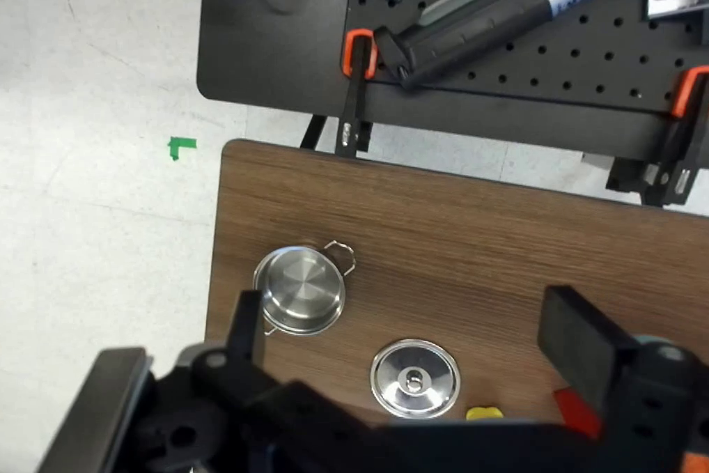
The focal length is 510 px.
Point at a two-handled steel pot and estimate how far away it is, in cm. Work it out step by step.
Position in the image: (301, 290)
Opposite edges: (299, 246), (299, 336)
Span in pixels = 336 - 246 = 90 px
True span ≈ 10.1 cm
Distance = focal length · true span / span in pixels = 510 · 10.1 / 90 = 57.2 cm
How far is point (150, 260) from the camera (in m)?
1.510
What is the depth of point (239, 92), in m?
0.527
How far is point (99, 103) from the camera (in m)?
1.422
